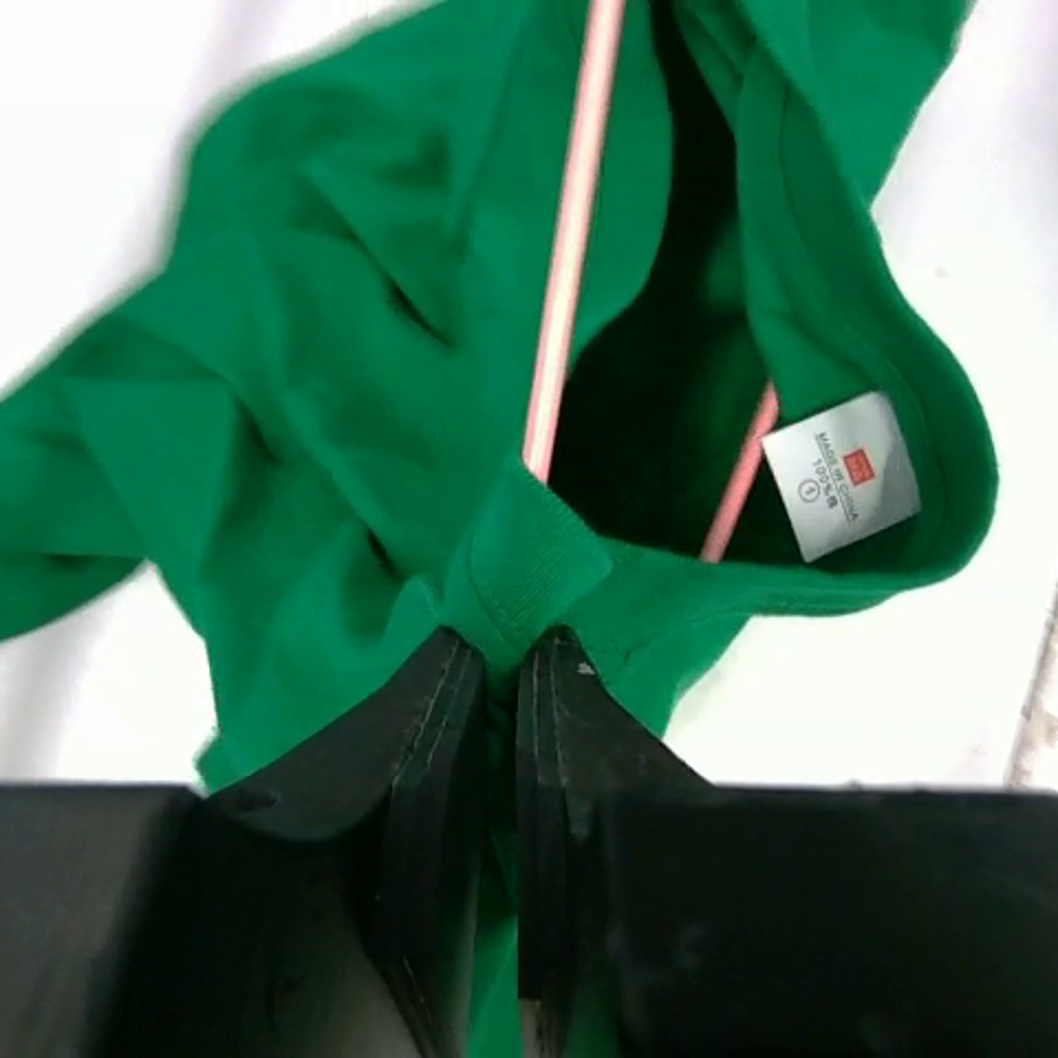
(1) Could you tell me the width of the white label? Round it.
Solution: 3 centimeters
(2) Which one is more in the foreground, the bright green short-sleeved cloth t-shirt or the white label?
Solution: the white label
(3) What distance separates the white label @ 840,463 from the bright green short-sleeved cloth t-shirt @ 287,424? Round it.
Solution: 21 centimeters
